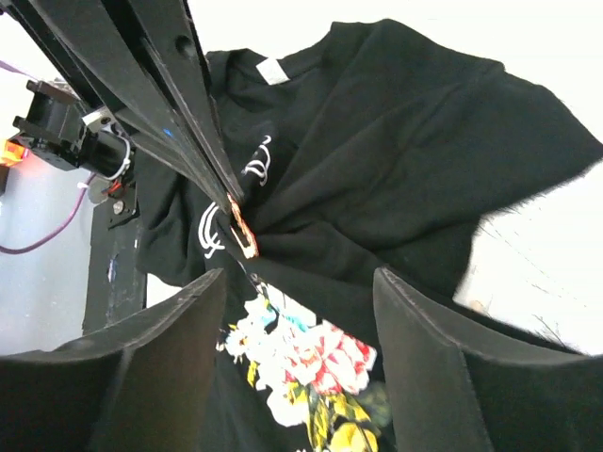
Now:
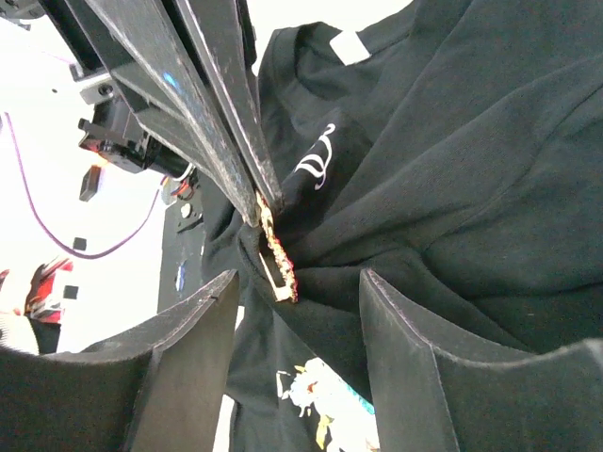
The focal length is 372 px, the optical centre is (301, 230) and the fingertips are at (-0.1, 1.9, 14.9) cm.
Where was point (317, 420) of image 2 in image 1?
[247, 365]
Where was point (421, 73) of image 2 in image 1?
[329, 96]
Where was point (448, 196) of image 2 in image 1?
[348, 184]
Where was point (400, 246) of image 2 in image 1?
[318, 219]
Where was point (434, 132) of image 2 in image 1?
[339, 139]
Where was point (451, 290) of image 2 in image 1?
[357, 245]
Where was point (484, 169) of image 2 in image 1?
[369, 165]
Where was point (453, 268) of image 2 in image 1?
[354, 231]
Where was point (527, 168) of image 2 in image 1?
[393, 165]
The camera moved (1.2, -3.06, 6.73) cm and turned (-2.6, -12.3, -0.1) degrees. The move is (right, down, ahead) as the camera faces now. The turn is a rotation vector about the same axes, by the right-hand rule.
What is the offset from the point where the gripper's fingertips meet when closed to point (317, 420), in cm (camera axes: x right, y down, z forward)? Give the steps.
Same point in image 1: (247, 365)
Lens distortion: small
With the camera's turn undone = (247, 365) rotated by (2.6, 12.3, 0.1) degrees = (327, 345)
Shift in y = 345 - 420 = -75 px
Pixels from centre = 345 - 230 = 115 px
Depth = (focal length * move down - pixels from centre * move ahead) / shift = (372 * (-3.06) - 115 * 6.73) / (-75) = (-1138.32 - 773.95) / (-75) = -1912.27 / (-75) = 25.5 cm
Right of the camera ~ 1.0 cm
Down from the camera ~ 13.2 cm
From the fingertips = (right, down, depth) - fingertips = (1.0, 13.2, 25.5) - (-0.1, 1.9, 14.9) = (1.1, 11.3, 10.6) cm
Is that point where the fingertips would close? no
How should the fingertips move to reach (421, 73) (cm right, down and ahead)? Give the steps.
Same point in image 1: (329, 96)
Lens distortion: small
With the camera's turn undone = (329, 96) rotated by (2.6, 12.3, 0.1) degrees = (414, 71)
Shift in x = 414 - 421 = -7 px, too small to triangulate
Depth ~ 25.3 cm
Right of the camera = (x - centre x) * depth / focal length = (421 - 301) * 25.3 / 372 = 8.2 cm
Down from the camera = (y - centre y) * depth / focal length = (73 - 230) * 25.3 / 372 = -10.7 cm
From the fingertips = (right, down, depth) - fingertips = (8.2, -10.7, 25.3) - (-0.1, 1.9, 14.9) = (8.3, -12.6, 10.4) cm
Is that point where the fingertips would close? no
